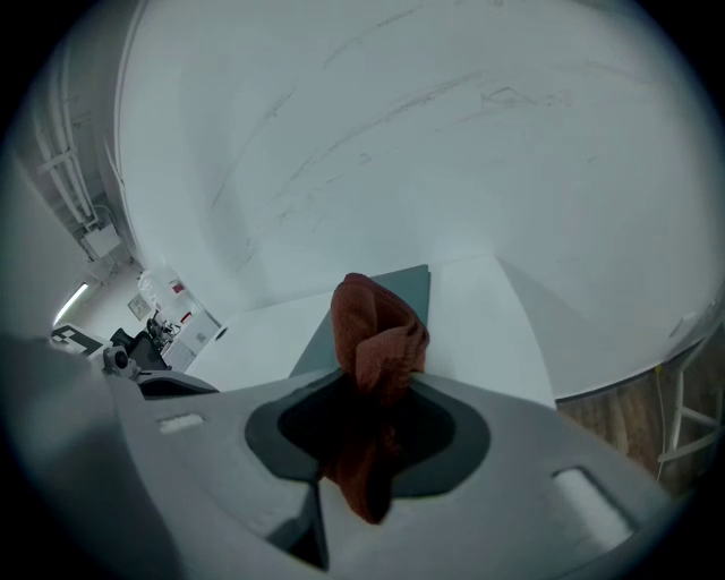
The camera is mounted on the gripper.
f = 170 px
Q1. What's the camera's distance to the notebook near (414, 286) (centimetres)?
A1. It's about 21.7 cm away.

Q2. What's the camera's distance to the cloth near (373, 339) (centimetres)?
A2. It's about 9.6 cm away.

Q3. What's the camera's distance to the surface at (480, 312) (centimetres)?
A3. It's about 15.2 cm away.

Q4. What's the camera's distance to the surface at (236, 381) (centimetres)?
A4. It's about 26.8 cm away.

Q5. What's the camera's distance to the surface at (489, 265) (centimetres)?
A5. It's about 18.9 cm away.

